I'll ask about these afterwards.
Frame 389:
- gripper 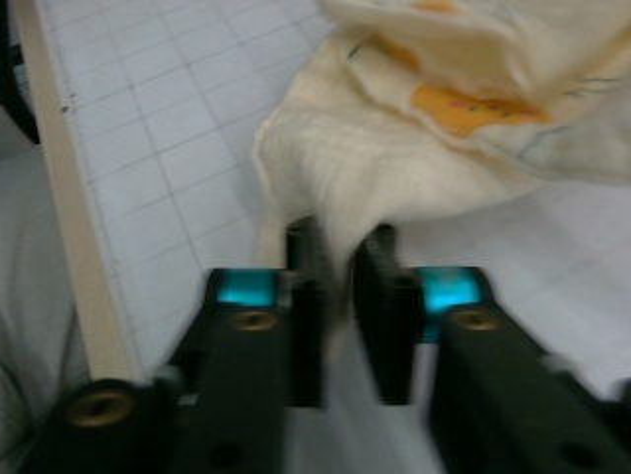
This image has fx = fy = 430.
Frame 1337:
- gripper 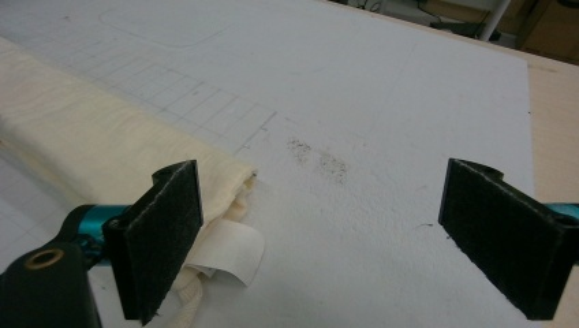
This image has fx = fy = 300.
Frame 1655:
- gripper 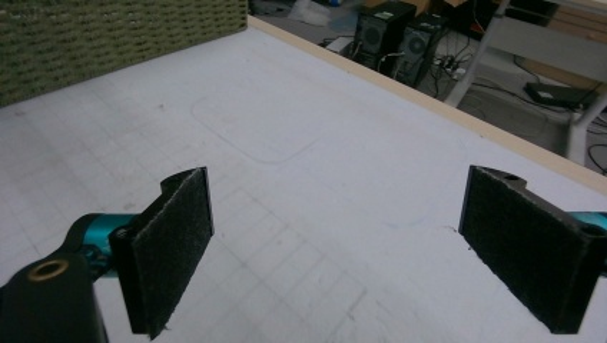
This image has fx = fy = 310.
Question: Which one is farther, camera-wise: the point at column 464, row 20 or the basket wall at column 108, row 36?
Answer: The more distant is the point at column 464, row 20.

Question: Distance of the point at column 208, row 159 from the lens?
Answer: Approximately 301 mm.

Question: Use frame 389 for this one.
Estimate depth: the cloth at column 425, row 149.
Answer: Roughly 121 mm.

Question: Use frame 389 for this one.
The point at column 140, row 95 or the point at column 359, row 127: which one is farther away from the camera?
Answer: The point at column 140, row 95 is more distant.

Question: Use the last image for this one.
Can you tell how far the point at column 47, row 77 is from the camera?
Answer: The depth is 341 mm.

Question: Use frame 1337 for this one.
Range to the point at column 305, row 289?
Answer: Roughly 150 mm.

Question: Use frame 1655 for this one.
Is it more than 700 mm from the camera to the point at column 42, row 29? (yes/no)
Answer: no

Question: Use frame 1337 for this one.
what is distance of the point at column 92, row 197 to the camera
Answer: It's 167 mm away.

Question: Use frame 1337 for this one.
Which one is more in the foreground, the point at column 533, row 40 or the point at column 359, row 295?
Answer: Should be the point at column 359, row 295.

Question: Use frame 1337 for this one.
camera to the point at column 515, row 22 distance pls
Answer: It's roughly 1916 mm from the lens.

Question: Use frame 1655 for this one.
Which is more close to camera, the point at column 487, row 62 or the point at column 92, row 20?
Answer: The point at column 92, row 20 is closest.

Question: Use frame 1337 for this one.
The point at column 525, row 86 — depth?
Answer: Close to 305 mm.

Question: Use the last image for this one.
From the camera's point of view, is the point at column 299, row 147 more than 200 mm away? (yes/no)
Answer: yes

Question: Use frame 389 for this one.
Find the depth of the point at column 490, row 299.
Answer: 76 mm from the camera.

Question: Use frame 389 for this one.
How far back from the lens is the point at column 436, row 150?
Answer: 121 mm, roughly.

